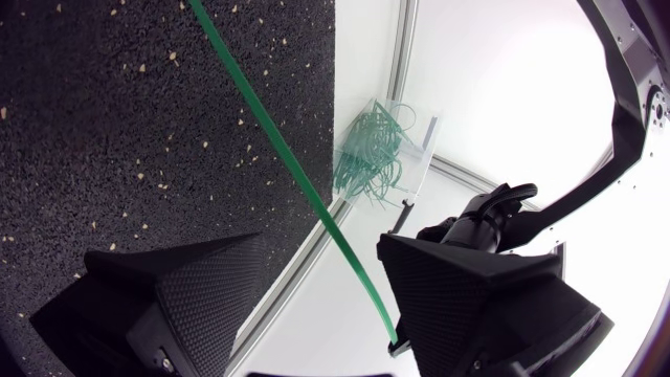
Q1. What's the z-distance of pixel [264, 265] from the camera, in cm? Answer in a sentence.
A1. Relative to the camera, pixel [264, 265] sits at a depth of 36.6 centimetres.

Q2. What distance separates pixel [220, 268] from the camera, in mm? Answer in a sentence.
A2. The depth of pixel [220, 268] is 68 millimetres.

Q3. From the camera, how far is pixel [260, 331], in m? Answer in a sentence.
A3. The estimated depth of pixel [260, 331] from the camera is 0.440 metres.

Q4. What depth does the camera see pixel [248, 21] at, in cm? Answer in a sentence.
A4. Looking through the camera, pixel [248, 21] is about 14.8 centimetres away.

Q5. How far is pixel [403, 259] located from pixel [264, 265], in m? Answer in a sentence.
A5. The vector from pixel [403, 259] to pixel [264, 265] has a length of 0.334 metres.

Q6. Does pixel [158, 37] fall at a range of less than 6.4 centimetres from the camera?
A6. no

